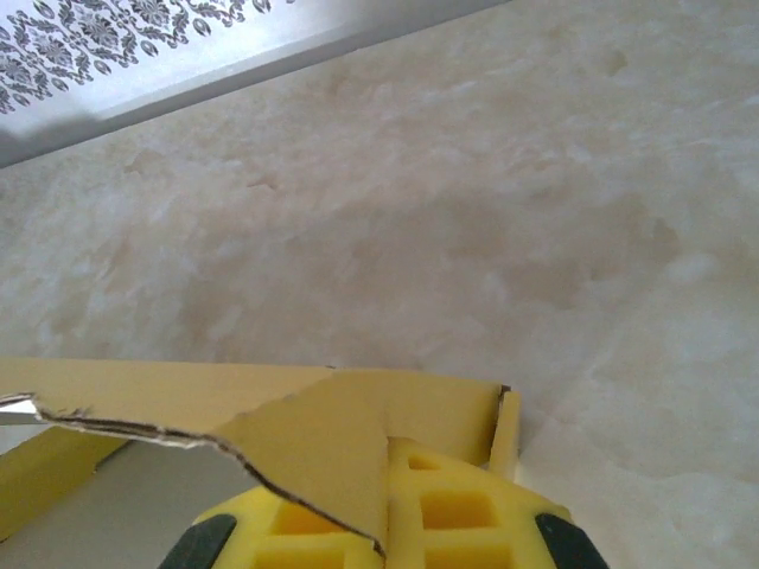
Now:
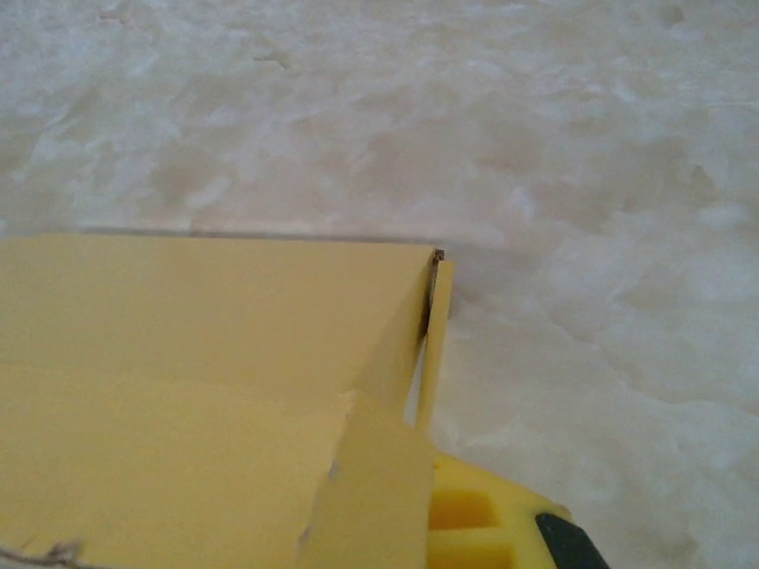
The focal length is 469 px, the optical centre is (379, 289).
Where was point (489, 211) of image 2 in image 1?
[465, 302]
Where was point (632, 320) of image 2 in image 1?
[613, 395]
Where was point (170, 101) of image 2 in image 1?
[185, 240]
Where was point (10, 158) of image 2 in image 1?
[71, 316]
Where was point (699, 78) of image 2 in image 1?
[649, 124]
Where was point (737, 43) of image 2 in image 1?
[682, 78]
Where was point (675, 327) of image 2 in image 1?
[656, 397]
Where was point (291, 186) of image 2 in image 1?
[292, 306]
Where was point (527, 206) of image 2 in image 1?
[500, 291]
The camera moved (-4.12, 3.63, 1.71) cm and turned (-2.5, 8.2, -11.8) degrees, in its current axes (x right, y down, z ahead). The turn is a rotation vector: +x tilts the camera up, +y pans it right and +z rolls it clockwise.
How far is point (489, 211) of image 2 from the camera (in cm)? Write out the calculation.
Same point in image 1: (465, 302)
Lens distortion: small
Corrected for the turn = (465, 302) rotated by (2.5, -8.2, 11.8) degrees = (395, 292)
Parallax in x = 395 − 489 = -94 px
Pixels from centre = 395 − 379 = 16 px
Depth = (focal length × move right − pixels from centre × move ahead) / parallax = (469 × (-4.12) − 16 × 1.71) / (-94) = (-1932.28 − 27.36) / (-94) = -1959.64 / (-94) = 20.8 cm
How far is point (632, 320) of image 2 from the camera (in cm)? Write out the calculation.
Same point in image 1: (613, 395)
Lens distortion: small
Corrected for the turn = (613, 395) rotated by (2.5, -8.2, 11.8) degrees = (510, 405)
Parallax in x = 510 − 632 = -122 px
Pixels from centre = 510 − 379 = 131 px
Depth = (focal length × move right − pixels from centre × move ahead) / parallax = (469 × (-4.12) − 131 × 1.71) / (-122) = (-1932.28 − 224.01) / (-122) = -2156.29 / (-122) = 17.7 cm
